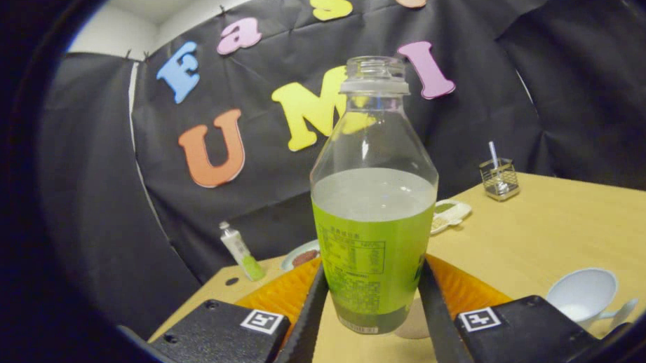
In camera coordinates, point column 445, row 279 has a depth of 96 mm.
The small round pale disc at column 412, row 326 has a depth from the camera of 210 mm.
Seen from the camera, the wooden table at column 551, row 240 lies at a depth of 195 mm.
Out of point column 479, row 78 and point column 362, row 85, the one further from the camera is point column 479, row 78.
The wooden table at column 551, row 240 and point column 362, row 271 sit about 338 mm from each other.
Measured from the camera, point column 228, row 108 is 785 mm away.
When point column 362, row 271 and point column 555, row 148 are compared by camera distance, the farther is point column 555, row 148.
